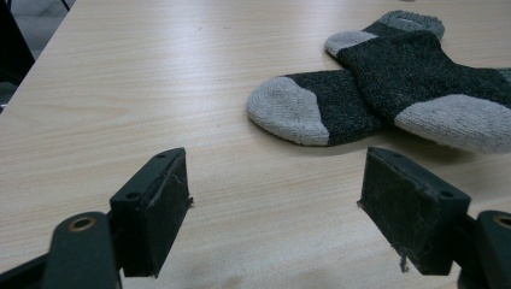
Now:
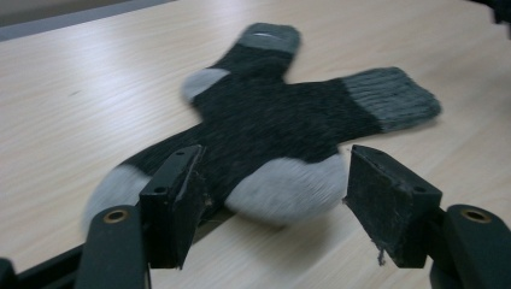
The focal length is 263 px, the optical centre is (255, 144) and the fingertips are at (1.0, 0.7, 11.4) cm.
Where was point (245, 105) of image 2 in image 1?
[401, 60]
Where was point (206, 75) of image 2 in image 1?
[356, 34]
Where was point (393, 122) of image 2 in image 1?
out of view
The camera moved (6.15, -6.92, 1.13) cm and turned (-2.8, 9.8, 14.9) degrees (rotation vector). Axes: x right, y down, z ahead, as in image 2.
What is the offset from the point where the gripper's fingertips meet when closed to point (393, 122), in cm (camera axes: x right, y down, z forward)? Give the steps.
Same point in image 1: out of view, so can't triangulate
Estimated depth ≈ 24.4 cm
Right of the camera = (x − centre x) × depth ÷ focal length = (393 − 255) × 24.4 ÷ 263 = 12.8 cm
Down from the camera = (y − centre y) × depth ÷ focal length = (122 − 144) × 24.4 ÷ 263 = -2.0 cm
Offset = (right, down, depth) − fingertips = (12.8, -2.0, 24.4) − (1.0, 0.7, 11.4) = (11.8, -2.7, 13.0) cm
Would closing now pinch that exact spot? no
